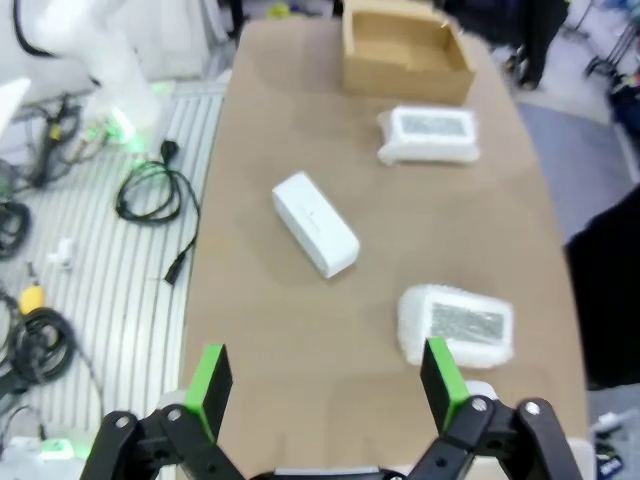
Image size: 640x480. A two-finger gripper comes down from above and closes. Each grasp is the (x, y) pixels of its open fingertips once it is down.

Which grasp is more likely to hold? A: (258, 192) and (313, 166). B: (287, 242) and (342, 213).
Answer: B

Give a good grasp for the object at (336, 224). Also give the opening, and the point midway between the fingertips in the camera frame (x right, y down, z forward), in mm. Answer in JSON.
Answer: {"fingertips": [[285, 241], [339, 206]], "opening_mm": 89, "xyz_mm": [-10, -33, 483]}

